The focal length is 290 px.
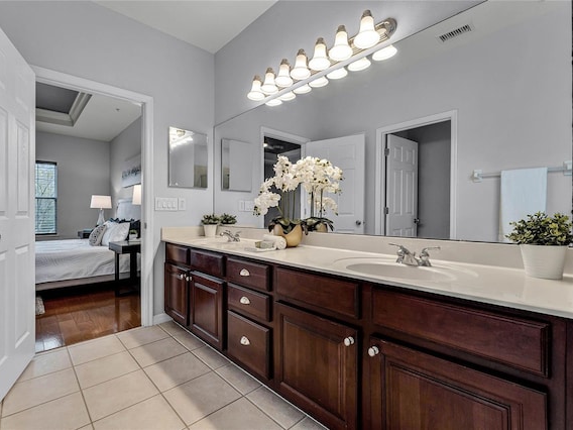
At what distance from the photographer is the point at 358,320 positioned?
3.79ft

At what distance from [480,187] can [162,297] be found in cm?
261

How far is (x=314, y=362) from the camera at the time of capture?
130cm

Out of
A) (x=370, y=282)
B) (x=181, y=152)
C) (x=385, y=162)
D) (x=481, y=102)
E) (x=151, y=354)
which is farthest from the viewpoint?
(x=181, y=152)

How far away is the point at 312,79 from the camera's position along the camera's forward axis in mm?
2081

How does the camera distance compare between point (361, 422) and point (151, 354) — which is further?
point (151, 354)

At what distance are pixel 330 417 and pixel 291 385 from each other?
249mm

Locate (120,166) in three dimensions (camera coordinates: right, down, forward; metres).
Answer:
(-3.37, -0.99, 5.71)

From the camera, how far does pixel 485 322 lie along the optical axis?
0.86 metres

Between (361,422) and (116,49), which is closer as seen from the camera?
(361,422)

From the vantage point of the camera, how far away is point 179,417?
1426 mm

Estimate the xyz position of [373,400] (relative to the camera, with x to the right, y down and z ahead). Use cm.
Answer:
(32, 69, 109)

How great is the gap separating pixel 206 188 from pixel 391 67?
197 centimetres

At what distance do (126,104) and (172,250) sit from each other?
3002mm

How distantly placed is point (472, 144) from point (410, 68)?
56 centimetres

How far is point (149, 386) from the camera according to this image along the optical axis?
5.51 feet

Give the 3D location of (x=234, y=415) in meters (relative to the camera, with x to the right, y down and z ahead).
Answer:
(-0.26, 1.01, 1.45)

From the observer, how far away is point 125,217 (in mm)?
5172

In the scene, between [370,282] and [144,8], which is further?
[144,8]

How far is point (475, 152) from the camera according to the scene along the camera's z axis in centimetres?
138

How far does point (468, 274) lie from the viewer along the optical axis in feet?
3.90

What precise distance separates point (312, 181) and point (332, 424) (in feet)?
4.58

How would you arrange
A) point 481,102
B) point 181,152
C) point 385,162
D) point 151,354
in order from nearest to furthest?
point 481,102
point 385,162
point 151,354
point 181,152
